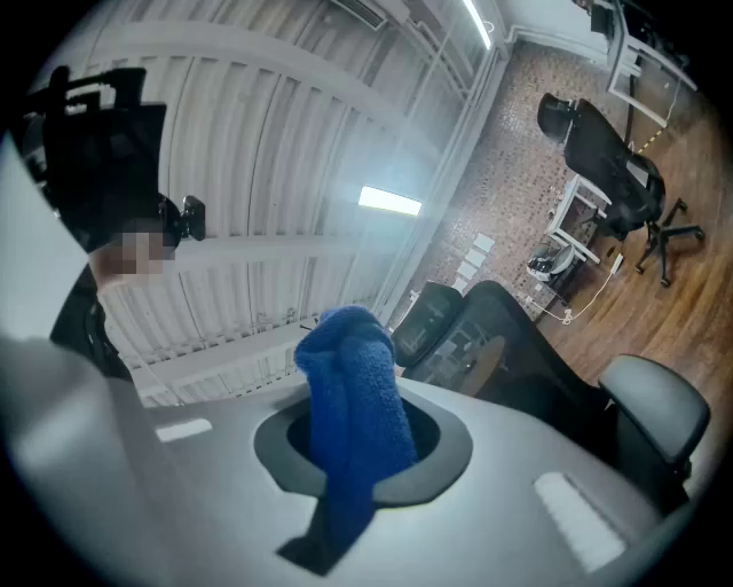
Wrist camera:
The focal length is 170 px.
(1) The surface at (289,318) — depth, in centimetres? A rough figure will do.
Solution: 267 centimetres
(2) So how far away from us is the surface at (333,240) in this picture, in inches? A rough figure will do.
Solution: 86 inches
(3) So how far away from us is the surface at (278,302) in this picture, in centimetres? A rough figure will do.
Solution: 233 centimetres
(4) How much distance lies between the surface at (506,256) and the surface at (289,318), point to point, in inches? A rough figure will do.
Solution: 140 inches
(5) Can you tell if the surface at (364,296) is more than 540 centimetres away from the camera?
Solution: no
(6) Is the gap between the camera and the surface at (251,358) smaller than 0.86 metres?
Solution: no
